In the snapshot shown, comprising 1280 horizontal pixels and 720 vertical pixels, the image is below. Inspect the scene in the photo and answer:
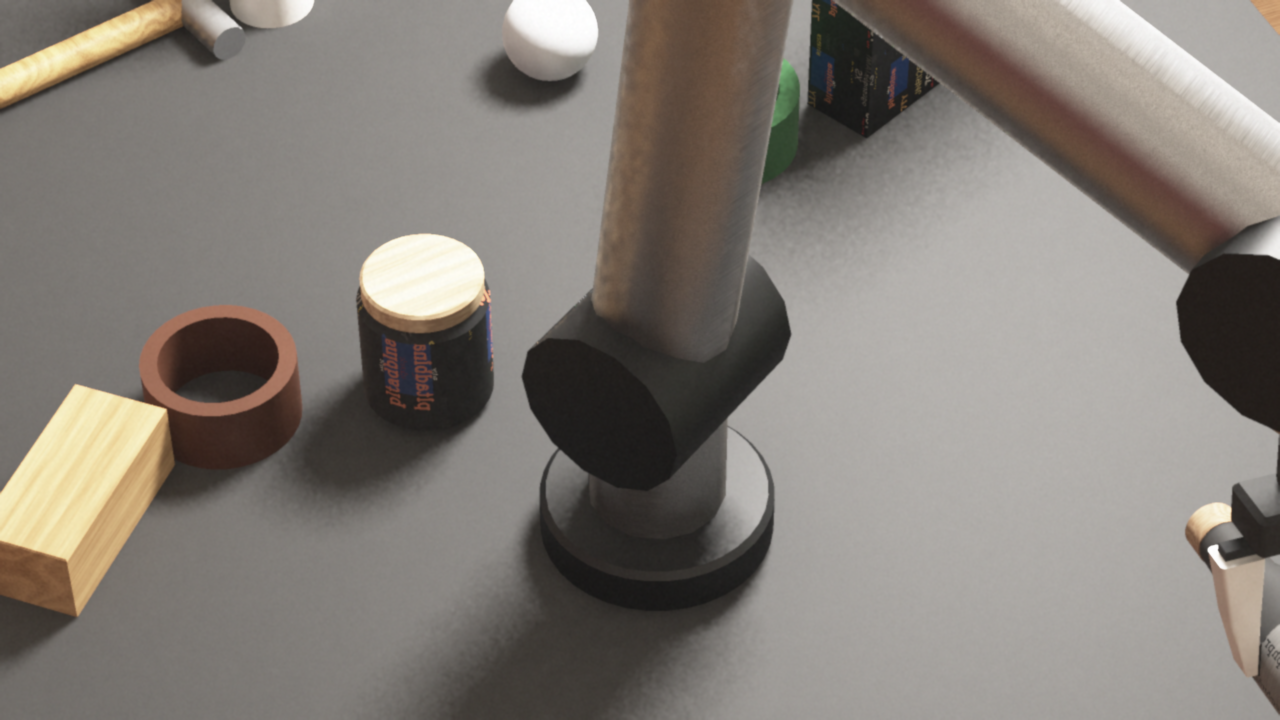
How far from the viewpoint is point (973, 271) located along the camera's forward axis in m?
2.182

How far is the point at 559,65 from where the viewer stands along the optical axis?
2284 millimetres

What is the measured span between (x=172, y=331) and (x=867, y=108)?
509 mm

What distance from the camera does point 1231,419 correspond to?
2086 millimetres

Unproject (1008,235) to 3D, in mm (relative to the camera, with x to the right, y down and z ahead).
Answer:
(247, -83, 2207)

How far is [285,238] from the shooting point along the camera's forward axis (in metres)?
2.206

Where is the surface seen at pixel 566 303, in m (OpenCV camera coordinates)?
(-0.048, -0.037, 2.162)

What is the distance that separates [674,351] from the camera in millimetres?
1851

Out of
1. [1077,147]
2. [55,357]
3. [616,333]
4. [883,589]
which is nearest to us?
[1077,147]

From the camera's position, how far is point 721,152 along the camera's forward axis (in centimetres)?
173.5

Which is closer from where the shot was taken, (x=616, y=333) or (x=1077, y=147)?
(x=1077, y=147)

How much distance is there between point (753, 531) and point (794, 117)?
1.231 ft

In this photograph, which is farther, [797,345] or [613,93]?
[613,93]

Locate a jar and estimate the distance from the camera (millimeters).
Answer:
[425,332], 2016 millimeters

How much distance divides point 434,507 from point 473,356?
9.7cm

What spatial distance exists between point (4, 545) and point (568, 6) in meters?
0.585

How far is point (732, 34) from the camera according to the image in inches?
65.71

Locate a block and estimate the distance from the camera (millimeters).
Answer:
(80,497), 1970 millimeters

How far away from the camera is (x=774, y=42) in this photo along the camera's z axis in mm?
1694
